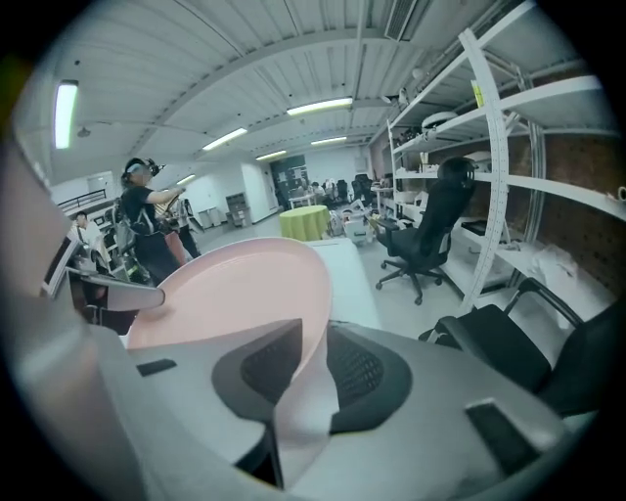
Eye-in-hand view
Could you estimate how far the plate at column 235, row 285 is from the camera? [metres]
Approx. 0.19 m
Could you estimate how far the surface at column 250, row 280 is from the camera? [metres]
Approx. 0.20 m
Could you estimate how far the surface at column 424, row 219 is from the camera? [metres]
Approx. 0.83 m
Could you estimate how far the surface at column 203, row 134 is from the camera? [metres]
Approx. 2.62 m
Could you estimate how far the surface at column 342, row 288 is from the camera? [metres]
Approx. 0.29 m
